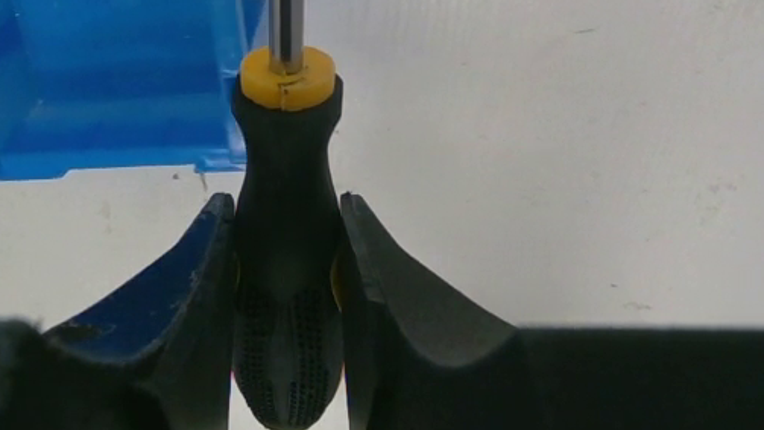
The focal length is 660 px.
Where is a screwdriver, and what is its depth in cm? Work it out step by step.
Location: (286, 134)
Edge pixels: (233, 93), (342, 93)
Size in pixels = 342 - 233 = 109 px
Physical size ~ 2.1 cm
Depth = focal length * physical size / size in pixels = 660 * 2.1 / 109 = 12.7 cm
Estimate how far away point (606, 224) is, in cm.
39.7
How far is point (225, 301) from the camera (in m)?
0.109
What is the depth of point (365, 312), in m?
0.088
